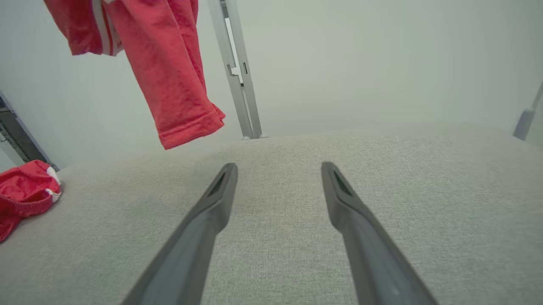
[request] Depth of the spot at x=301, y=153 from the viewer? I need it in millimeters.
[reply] 379 millimeters
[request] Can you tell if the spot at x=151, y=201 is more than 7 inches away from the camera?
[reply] yes
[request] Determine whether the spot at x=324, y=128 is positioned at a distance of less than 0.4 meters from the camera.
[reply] no
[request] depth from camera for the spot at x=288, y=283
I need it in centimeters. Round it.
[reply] 19 centimeters
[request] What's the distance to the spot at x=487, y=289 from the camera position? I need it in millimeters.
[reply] 161 millimeters
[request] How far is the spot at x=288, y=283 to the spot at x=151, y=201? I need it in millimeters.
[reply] 245 millimeters
